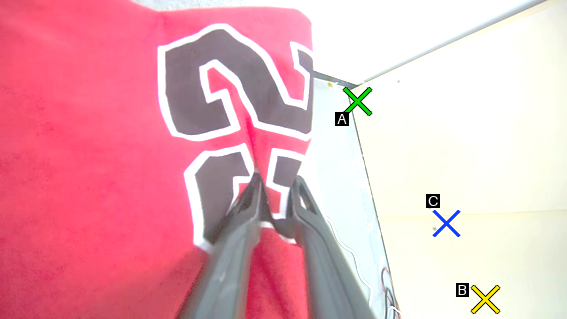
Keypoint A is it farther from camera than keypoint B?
yes
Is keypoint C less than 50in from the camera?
yes
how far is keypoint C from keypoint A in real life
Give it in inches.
around 25.3in
